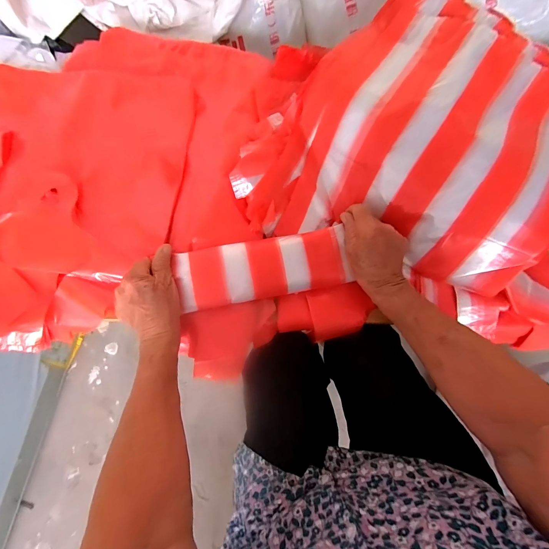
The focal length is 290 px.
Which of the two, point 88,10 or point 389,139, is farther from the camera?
point 88,10

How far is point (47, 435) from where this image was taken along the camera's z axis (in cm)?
71.8

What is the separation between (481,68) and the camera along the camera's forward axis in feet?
1.189

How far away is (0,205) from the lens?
15.53 inches

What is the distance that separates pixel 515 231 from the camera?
1.135 ft

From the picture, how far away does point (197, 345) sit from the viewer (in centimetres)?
36.9

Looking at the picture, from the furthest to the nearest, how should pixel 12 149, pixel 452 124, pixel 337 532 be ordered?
1. pixel 12 149
2. pixel 452 124
3. pixel 337 532

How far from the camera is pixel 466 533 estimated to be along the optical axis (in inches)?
9.64

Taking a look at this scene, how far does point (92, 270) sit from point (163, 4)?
20.80 inches

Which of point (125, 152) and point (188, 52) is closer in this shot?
point (125, 152)

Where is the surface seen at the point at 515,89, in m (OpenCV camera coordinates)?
(0.300, -0.231, 0.368)

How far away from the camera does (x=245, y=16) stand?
583mm

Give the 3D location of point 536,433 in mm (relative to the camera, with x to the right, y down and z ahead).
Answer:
(222, 135, 258)

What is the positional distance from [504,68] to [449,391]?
39.8 centimetres

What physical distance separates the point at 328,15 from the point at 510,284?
0.617 m

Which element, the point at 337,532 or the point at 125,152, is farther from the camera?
the point at 125,152

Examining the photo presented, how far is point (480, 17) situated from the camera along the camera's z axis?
382 millimetres

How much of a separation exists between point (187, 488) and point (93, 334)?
26.81 inches

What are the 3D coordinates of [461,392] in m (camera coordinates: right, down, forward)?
(0.190, 0.119, 0.304)

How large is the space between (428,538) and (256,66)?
0.642 m

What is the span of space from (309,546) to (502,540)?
0.538 feet

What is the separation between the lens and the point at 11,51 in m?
0.460

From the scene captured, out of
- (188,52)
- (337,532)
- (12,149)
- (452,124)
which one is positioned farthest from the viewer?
(188,52)
